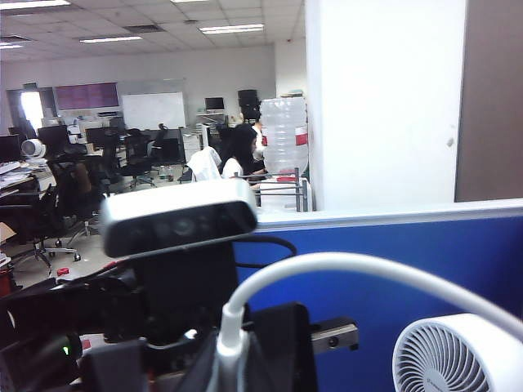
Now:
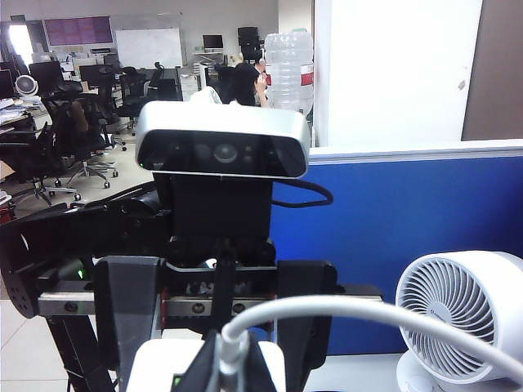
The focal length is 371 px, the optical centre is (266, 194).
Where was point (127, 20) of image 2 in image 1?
[133, 86]
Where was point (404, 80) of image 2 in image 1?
[394, 139]
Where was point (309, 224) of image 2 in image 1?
[300, 288]
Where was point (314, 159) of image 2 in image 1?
[301, 224]
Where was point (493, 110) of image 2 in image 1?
[483, 166]
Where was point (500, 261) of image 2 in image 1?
[491, 325]
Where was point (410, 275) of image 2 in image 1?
[404, 341]
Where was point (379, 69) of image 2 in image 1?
[369, 130]
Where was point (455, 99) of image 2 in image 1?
[445, 156]
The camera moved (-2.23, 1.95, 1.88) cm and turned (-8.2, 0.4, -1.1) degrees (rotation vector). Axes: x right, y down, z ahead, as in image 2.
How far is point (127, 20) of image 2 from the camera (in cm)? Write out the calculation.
Same point in image 1: (133, 86)
Lens distortion: small
Corrected for the turn = (133, 86) rotated by (8.2, -0.4, 1.1) degrees = (125, 22)
Parallax in x = 125 - 127 = -2 px, too small to triangulate
Depth by eye ≈ 565.5 cm
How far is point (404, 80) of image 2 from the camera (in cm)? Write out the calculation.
Same point in image 1: (394, 139)
Lens distortion: small
Corrected for the turn = (394, 139) rotated by (8.2, -0.4, 1.1) degrees = (397, 86)
Parallax in x = 397 - 404 = -7 px, too small to triangulate
Depth by eye ≈ 156.6 cm
